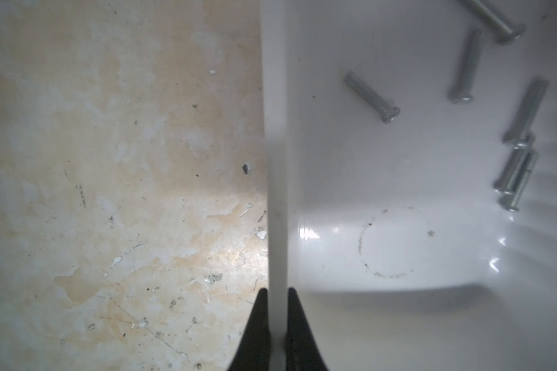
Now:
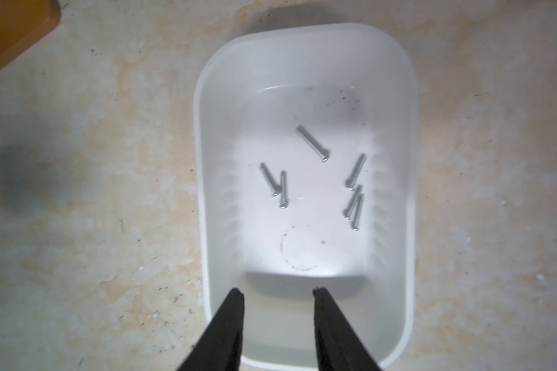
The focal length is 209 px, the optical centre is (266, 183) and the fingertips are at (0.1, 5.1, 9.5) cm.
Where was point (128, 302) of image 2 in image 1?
[100, 306]
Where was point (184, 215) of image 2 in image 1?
[183, 180]
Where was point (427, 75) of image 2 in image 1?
out of view
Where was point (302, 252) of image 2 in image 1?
[392, 250]
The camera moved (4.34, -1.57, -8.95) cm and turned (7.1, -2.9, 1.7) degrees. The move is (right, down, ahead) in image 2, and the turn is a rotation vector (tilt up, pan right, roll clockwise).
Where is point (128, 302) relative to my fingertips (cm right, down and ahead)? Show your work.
In image 1: (100, 306)
Lens distortion: small
Corrected for the turn = (100, 306) rotated by (-7.1, 2.9, -1.7) degrees = (108, 343)
Disparity in y = 343 - 302 = 41 px
Pixels from centre = 343 - 183 = 160 px
Depth = (focal length * move down - pixels from centre * move ahead) / disparity = (209 * (-1.57) - 160 * (-8.95)) / 41 = (-328.13 - (-1432)) / 41 = 1103.87 / 41 = 26.9 cm
Right of the camera ≈ -18.0 cm
Down from the camera ≈ 14.4 cm
From the fingertips = (right, down, depth) - fingertips = (-18.0, 14.4, 26.9) - (0.1, 5.1, 9.5) = (-18.1, 9.3, 17.4) cm
Between the fingers? no
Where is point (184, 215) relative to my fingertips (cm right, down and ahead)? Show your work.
In image 1: (183, 180)
Lens distortion: small
Corrected for the turn = (183, 180) rotated by (-7.1, 2.9, -1.7) degrees = (195, 208)
Disparity in x = 195 - 184 = 11 px
Pixels from centre = 195 - 266 = -71 px
Depth = (focal length * move right - pixels from centre * move ahead) / disparity = (209 * 4.34 - (-71) * (-8.95)) / 11 = (907.06 - 635.45) / 11 = 271.61 / 11 = 24.7 cm
Right of the camera ≈ -9.8 cm
Down from the camera ≈ 3.5 cm
From the fingertips = (right, down, depth) - fingertips = (-9.8, 3.5, 24.7) - (0.1, 5.1, 9.5) = (-9.9, -1.6, 15.2) cm
Between the fingers? no
